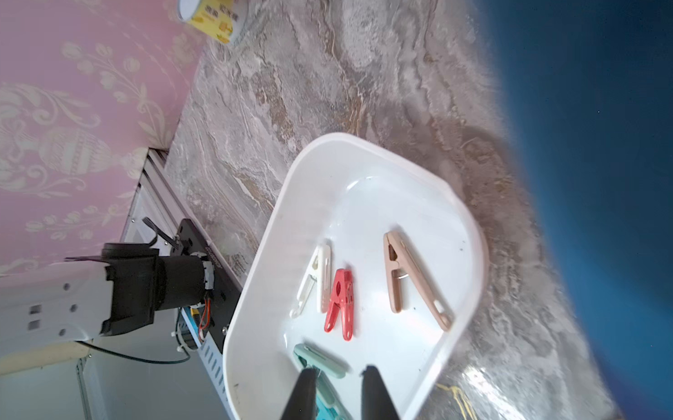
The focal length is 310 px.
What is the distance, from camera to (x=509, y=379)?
19.9cm

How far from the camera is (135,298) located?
322 mm

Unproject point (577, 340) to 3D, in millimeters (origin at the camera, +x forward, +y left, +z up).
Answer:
(180, -142, -72)

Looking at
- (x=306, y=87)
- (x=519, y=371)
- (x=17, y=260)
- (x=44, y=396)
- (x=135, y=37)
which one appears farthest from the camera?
(x=44, y=396)

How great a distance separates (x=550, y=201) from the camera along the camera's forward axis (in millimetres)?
193

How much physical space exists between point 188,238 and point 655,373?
1.595 ft

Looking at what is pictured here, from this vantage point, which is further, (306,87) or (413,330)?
(306,87)

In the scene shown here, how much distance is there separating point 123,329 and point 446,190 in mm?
337

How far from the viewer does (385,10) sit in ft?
0.93

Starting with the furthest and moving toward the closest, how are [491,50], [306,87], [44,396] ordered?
[44,396], [306,87], [491,50]

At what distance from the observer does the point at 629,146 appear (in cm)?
17.1

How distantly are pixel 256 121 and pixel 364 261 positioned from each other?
228mm

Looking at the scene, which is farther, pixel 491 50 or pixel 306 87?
pixel 306 87

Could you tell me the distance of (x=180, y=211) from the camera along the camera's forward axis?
49.5 cm

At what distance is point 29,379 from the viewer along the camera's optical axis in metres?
0.70

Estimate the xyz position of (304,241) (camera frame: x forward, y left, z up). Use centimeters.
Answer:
(28.6, 3.0, -2.7)

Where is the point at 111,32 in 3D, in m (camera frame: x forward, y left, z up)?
(0.475, 0.351, 0.258)

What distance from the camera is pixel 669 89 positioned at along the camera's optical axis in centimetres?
16.3

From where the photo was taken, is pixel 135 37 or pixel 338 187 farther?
pixel 135 37

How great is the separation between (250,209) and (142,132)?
1.141ft

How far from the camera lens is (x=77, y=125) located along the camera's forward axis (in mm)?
505

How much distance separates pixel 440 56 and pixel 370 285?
0.18 meters

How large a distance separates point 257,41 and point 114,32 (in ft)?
0.85
